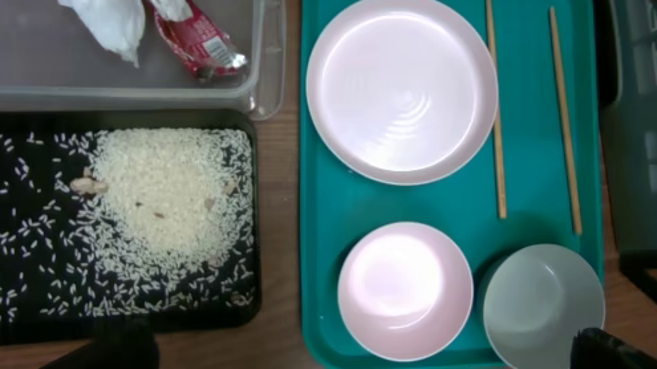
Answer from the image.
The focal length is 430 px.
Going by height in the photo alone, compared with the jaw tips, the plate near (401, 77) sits higher.
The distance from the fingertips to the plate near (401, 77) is 365 millimeters.
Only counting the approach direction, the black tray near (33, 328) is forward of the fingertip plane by 209 millimeters.
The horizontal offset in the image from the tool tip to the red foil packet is 152 millimeters left.
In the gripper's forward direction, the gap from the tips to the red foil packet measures 341 millimeters.
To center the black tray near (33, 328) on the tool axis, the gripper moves 289 millimeters left and 197 millimeters down.
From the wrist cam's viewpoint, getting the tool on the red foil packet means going up.
